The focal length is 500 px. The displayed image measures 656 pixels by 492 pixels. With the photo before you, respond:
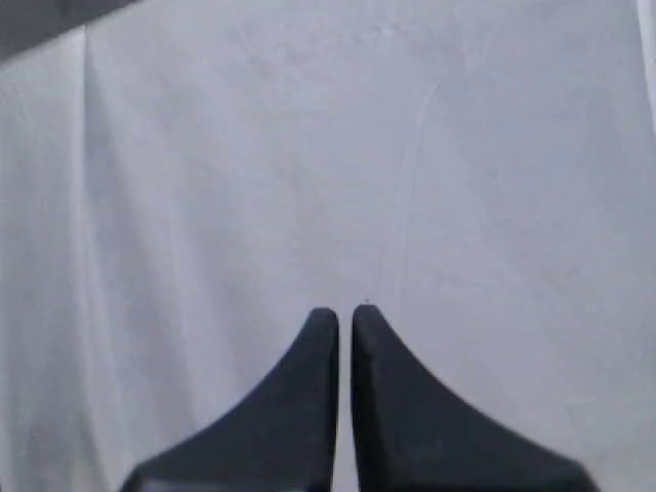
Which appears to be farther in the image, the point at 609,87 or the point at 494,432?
the point at 609,87

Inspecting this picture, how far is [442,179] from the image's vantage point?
39.6 centimetres

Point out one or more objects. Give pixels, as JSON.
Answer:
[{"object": "white curtain", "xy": [328, 154]}]

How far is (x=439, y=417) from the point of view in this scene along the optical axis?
0.069 m

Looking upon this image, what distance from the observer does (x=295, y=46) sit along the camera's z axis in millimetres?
436

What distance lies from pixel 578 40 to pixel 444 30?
9.8 centimetres

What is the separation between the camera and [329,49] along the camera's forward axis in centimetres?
42.7

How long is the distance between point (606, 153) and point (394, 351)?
340 mm

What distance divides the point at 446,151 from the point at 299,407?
349mm

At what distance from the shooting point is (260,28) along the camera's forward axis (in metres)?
0.447

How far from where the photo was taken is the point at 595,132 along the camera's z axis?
36.9 cm

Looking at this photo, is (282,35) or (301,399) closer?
(301,399)

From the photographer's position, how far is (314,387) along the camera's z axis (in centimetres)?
8.0

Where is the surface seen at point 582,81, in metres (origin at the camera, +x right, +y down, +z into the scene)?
(0.186, -0.104, 0.372)

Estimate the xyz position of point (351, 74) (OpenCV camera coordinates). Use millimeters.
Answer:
(20, -125, 421)

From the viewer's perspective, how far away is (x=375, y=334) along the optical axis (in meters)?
0.097

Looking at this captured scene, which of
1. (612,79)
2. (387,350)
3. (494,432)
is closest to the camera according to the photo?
(494,432)

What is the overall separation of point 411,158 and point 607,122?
0.460ft
